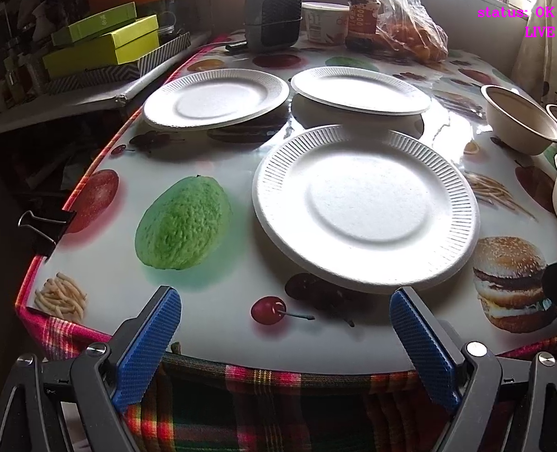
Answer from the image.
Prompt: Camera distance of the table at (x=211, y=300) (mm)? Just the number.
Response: 161

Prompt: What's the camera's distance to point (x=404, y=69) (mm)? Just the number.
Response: 421

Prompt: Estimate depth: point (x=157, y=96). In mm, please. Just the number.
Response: 312

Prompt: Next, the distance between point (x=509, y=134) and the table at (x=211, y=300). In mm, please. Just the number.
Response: 351

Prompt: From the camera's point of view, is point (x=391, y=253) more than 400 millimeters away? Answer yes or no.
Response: No.

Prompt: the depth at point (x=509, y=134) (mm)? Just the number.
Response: 238

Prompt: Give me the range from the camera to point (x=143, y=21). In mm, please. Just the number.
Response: 422

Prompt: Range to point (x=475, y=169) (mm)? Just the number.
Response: 233

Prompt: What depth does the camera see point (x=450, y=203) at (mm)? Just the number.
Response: 195

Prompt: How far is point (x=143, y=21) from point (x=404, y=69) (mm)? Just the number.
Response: 525

